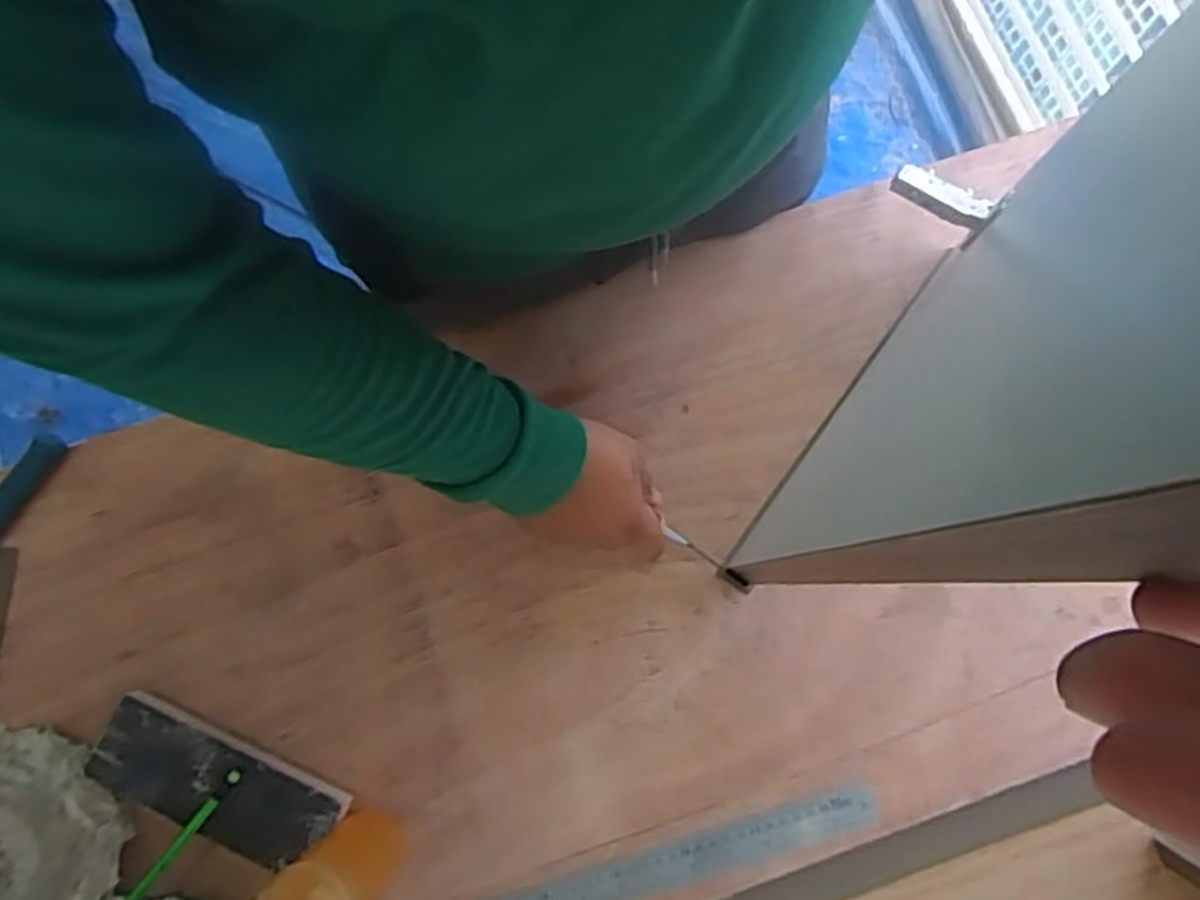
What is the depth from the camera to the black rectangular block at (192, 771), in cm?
53.6
